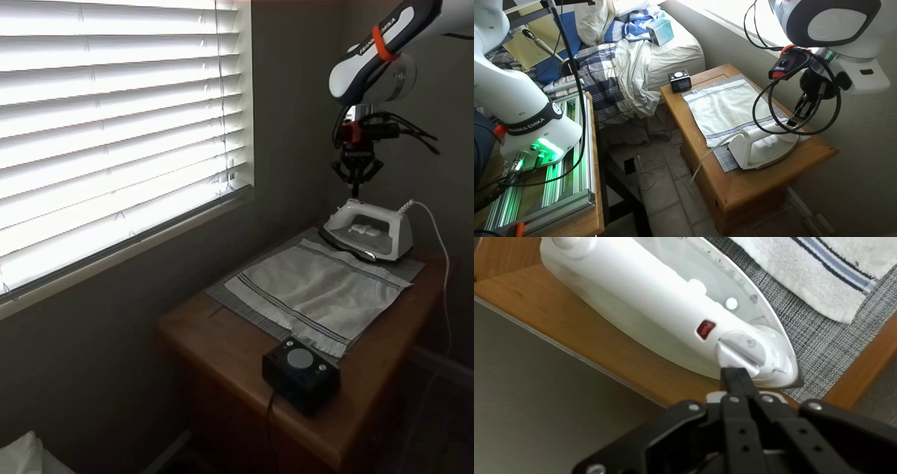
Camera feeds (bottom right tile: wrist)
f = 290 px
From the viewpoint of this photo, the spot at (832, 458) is 8 cm away.
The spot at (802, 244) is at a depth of 27 cm.
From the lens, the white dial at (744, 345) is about 17 cm away.
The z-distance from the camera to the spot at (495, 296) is 30 cm.
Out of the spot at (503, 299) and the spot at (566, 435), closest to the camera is the spot at (503, 299).
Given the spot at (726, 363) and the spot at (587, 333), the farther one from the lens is the spot at (587, 333).
